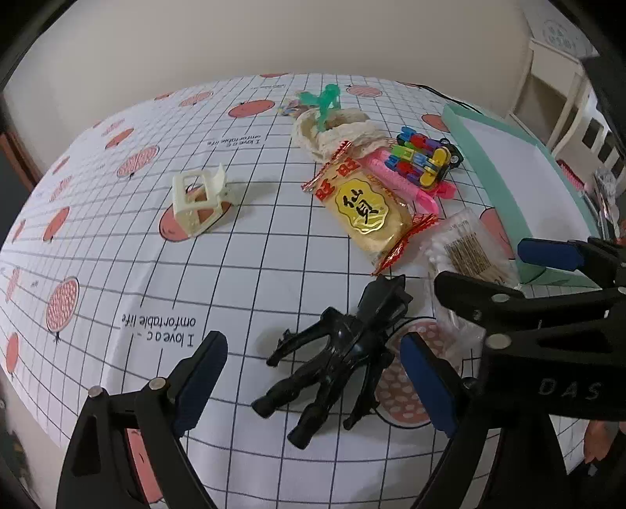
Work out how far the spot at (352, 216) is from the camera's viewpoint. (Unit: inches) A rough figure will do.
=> ~6 inches
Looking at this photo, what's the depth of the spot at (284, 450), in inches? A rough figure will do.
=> ~4 inches
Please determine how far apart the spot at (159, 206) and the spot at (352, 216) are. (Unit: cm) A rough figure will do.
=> ~16 centimetres
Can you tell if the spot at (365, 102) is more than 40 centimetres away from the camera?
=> No
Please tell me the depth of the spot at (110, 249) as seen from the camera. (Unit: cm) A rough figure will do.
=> ~15 centimetres
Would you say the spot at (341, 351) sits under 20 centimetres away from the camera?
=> Yes
